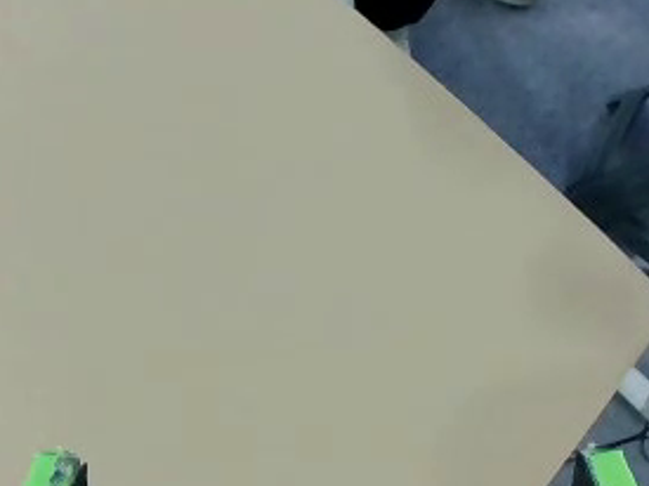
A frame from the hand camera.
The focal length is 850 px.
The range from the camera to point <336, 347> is 67.8 cm.
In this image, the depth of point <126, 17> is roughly 68.4 cm.
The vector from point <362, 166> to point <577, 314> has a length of 22.6 cm.
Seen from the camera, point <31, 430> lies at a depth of 62.9 cm.
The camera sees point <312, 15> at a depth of 71.1 cm.
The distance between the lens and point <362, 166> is 70.1 cm.
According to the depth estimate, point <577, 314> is 71.7 cm from the camera.
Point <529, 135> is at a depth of 171.9 cm.
